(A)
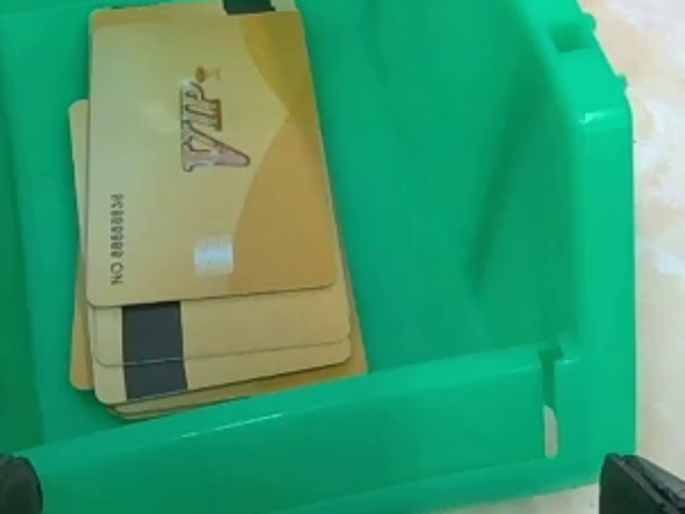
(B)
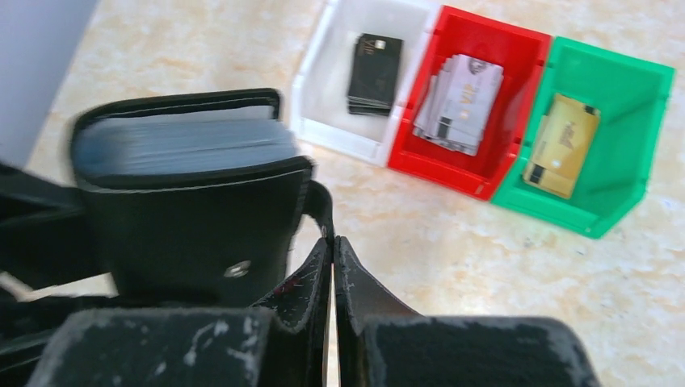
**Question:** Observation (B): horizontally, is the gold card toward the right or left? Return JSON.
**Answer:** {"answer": "right"}

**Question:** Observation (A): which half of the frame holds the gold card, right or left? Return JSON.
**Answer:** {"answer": "left"}

